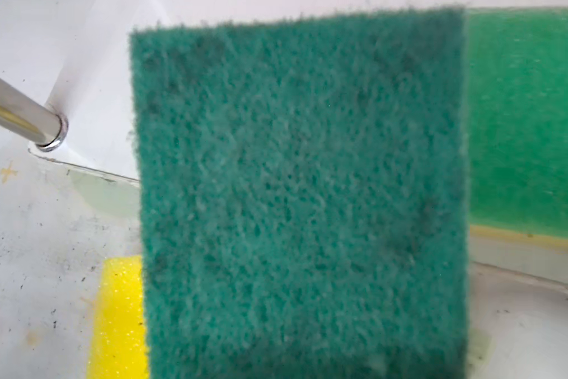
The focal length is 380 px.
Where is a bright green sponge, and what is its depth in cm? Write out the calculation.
Position in the image: (532, 50)
Endpoints: (536, 9), (536, 235)
Span in the image = 235 - 9 = 226 px
True span ~ 11.3 cm
Depth = focal length * true span / span in the image = 380 * 11.3 / 226 = 19.0 cm
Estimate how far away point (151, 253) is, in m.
0.075
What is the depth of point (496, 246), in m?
0.187
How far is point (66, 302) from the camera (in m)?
0.325
